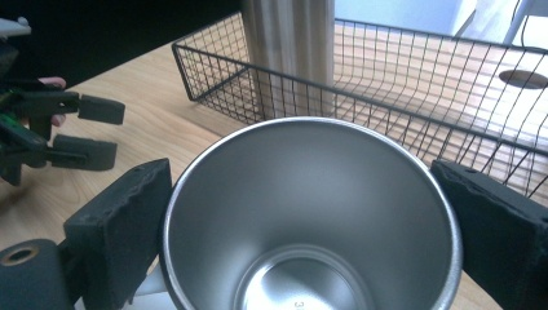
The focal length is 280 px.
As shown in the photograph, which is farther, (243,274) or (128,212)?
(243,274)

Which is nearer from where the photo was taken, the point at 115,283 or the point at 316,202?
the point at 115,283

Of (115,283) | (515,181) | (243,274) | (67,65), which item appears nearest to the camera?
(115,283)

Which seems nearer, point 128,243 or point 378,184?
point 128,243

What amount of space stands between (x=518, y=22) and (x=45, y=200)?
1952 mm

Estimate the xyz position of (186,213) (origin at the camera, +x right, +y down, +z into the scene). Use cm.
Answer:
(-2.7, 1.8, 8.7)

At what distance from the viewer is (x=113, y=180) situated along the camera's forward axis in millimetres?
281

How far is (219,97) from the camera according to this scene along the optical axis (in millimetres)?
376

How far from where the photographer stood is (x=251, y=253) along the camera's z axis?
0.369ft

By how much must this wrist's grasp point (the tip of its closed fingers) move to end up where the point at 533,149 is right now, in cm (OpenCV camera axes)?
(12.8, -1.2, 3.4)

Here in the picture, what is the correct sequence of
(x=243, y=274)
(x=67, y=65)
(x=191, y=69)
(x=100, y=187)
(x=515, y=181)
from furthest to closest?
(x=67, y=65)
(x=191, y=69)
(x=100, y=187)
(x=515, y=181)
(x=243, y=274)

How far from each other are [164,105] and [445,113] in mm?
341

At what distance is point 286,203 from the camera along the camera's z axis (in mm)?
114

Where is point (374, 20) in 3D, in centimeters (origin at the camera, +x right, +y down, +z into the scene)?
(62.5, -83.8, 172.0)

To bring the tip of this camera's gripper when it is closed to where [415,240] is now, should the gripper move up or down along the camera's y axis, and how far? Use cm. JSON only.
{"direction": "down", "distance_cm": 1.8}

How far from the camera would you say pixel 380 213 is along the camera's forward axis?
0.323 ft

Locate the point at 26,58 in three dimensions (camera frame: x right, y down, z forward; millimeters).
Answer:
(-739, -291, 836)

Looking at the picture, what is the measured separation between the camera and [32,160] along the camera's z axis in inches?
7.56

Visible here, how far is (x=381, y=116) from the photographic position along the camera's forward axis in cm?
30.9

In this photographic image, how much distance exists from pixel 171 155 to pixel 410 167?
0.259 meters

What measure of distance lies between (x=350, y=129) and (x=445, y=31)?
1.829 metres

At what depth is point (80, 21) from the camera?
35.76 inches

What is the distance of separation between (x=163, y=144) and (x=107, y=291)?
0.891 ft

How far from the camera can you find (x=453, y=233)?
74 millimetres

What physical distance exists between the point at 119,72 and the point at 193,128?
242mm

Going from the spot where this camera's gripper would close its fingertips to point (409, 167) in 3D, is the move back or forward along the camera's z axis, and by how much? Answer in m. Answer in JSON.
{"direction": "back", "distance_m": 0.023}

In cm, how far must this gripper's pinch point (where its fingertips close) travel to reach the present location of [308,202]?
1.2
